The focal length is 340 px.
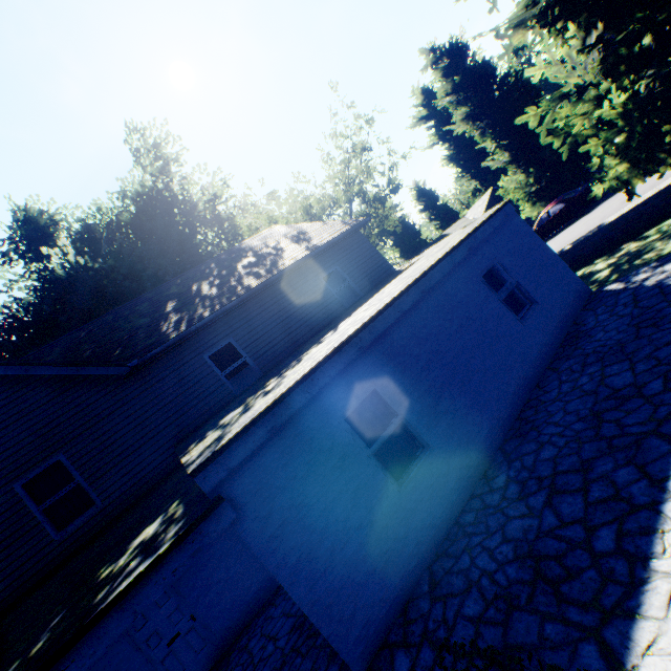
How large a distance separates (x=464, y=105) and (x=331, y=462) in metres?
28.9

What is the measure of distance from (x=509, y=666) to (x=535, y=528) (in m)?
1.55

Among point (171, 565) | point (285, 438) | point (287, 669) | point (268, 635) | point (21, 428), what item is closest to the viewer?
point (171, 565)

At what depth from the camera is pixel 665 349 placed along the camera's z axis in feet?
17.1

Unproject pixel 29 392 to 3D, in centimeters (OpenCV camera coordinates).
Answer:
(-761, 142, 836)

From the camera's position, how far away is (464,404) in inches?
256

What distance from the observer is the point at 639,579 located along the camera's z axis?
3008mm

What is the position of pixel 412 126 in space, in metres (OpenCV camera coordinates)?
(11.68, -31.70, 50.84)

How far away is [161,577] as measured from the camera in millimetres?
4016

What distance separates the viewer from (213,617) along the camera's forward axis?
7.93 m

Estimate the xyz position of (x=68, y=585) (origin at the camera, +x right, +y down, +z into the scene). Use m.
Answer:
(-4.30, 4.03, 5.40)

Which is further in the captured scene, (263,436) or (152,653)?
(152,653)

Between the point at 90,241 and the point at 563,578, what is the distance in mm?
29377

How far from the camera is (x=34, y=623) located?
481 cm

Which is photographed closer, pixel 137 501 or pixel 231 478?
pixel 231 478

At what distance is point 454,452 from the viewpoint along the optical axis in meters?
6.02

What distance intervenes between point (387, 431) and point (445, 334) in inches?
97.9

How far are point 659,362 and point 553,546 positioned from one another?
3358 mm

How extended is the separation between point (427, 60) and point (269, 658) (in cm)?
3334

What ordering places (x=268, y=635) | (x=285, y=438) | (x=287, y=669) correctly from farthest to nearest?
(x=268, y=635)
(x=287, y=669)
(x=285, y=438)

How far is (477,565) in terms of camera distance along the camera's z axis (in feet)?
14.6

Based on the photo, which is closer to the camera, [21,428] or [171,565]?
[171,565]

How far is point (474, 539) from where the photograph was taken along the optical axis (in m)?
4.89
